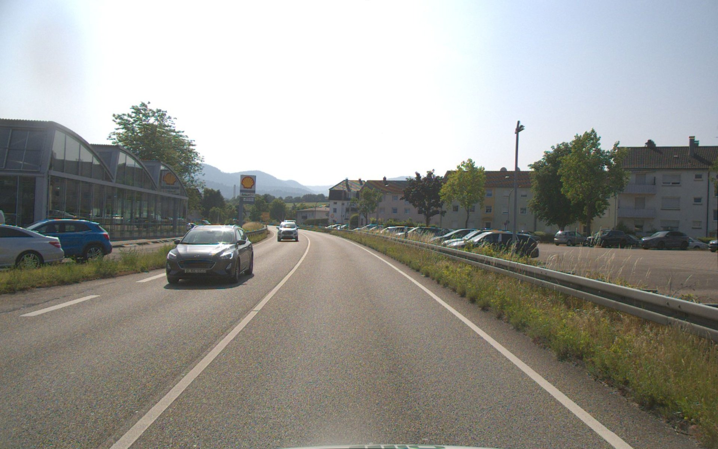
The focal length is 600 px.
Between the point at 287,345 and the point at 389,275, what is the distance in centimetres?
1123

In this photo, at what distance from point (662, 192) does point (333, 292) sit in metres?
70.0

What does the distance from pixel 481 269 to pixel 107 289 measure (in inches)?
367

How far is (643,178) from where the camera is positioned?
74.2 metres

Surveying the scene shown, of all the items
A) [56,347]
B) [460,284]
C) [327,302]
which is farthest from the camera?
[460,284]

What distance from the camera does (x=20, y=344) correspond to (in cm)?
800

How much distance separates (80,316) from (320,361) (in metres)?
5.69

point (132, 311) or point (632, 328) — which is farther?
point (132, 311)

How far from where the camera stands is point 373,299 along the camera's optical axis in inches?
502

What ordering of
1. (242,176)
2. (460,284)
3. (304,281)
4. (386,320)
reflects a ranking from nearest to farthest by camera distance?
(386,320)
(460,284)
(304,281)
(242,176)

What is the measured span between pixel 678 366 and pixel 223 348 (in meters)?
5.10

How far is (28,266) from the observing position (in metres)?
17.2

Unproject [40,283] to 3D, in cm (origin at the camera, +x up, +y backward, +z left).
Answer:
(-143, -1452, 780)

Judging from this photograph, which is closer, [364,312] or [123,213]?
[364,312]

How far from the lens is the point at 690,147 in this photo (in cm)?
7466

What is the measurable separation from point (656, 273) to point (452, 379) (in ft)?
63.9

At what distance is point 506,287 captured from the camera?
1100cm

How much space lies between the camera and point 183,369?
6.54 meters

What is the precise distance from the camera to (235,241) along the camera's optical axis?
18.4 meters

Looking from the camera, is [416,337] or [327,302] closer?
[416,337]

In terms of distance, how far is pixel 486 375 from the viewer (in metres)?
6.33

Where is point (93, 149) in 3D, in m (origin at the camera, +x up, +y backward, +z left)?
(5.10, -45.03, 20.23)

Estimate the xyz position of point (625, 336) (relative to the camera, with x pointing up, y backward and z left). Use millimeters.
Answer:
(-1233, -6778, -2924)
